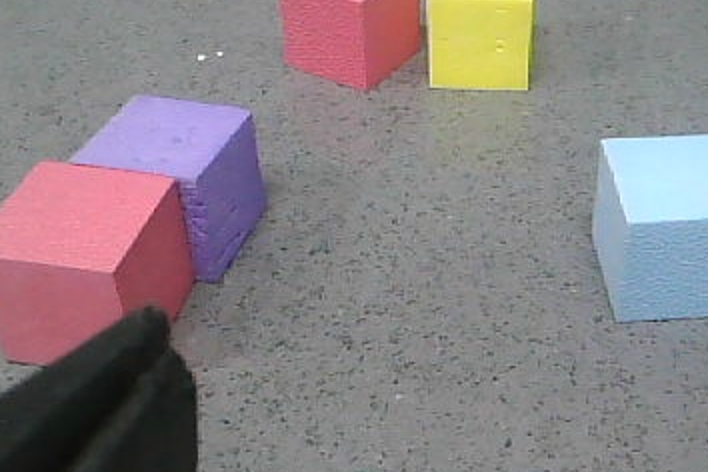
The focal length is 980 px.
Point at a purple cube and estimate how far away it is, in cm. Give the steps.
Pixel: (181, 175)
Edge pixels: (125, 104), (255, 225)
Span in the image = √((255 - 125)² + (225 - 104)²) = 178 px
True span ≈ 8.3 cm
Depth = focal length · true span / span in the image = 980 · 8.3 / 178 = 45.7 cm
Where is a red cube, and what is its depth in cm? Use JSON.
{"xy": [83, 257], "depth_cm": 37.6}
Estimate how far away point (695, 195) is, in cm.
41.8
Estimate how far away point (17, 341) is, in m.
0.403
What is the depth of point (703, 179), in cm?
42.8
